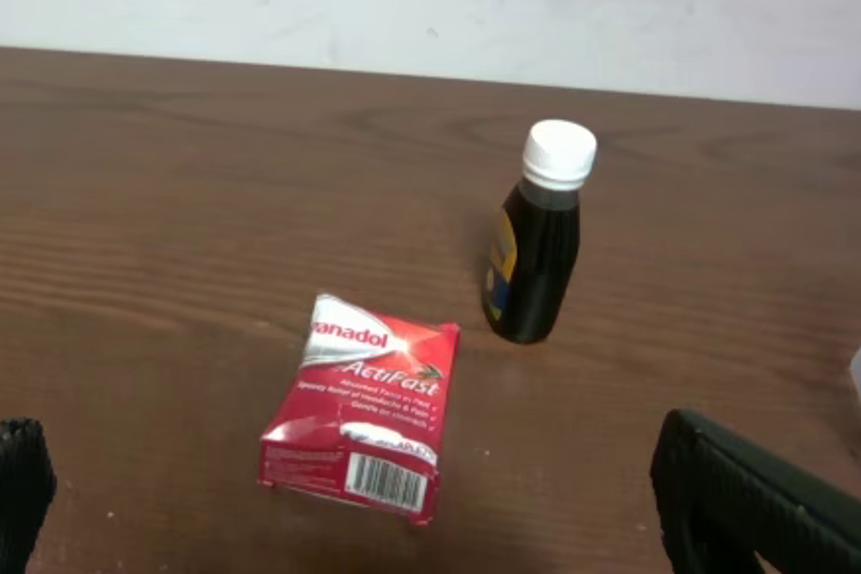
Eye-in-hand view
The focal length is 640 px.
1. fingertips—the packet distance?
My estimate: 15.5 cm.
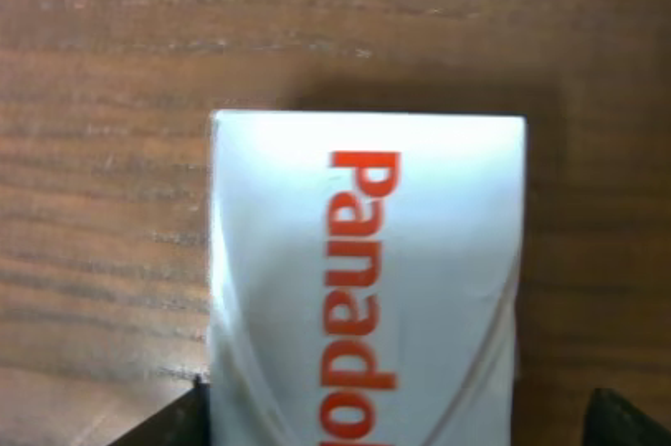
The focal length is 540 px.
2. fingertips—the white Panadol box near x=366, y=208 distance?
My estimate: 4.3 cm.
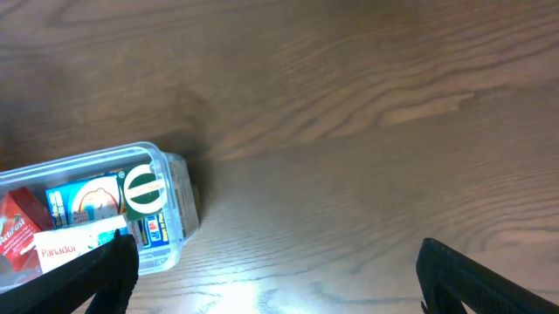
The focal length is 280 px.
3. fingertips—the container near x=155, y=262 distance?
My estimate: 28.1 cm.
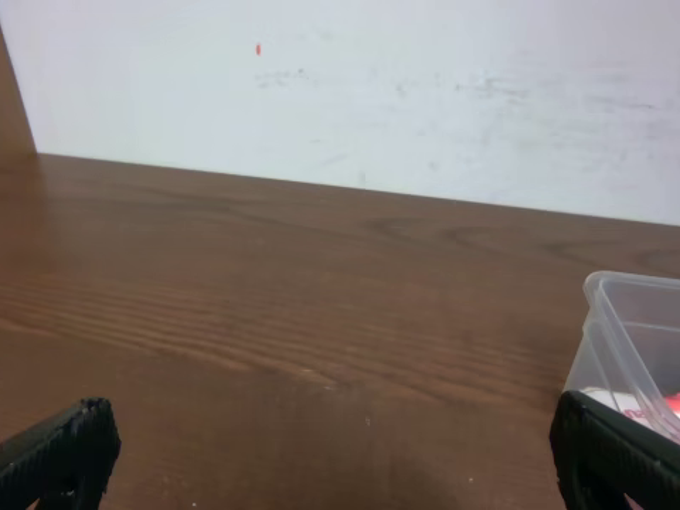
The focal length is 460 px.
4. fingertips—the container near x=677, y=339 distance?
My estimate: 32.0 cm.
